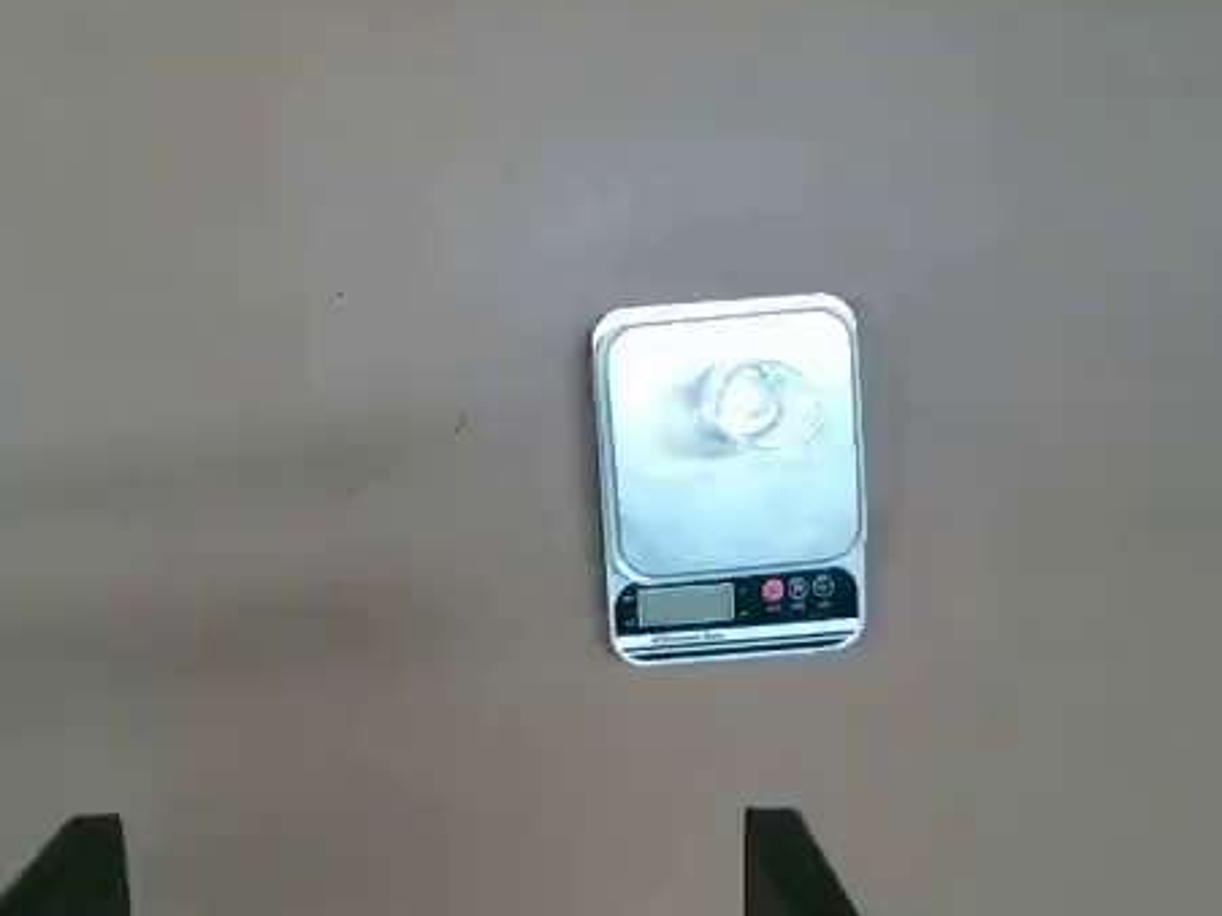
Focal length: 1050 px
Query: Could you tell me the width of the white electronic scale? Answer in cm.
Result: 14.7
Query: depth from camera for the measuring cup
Answer in cm.
Result: 56.8
Query: The white electronic scale is how far from the camera? Answer in cm.
Result: 57.8
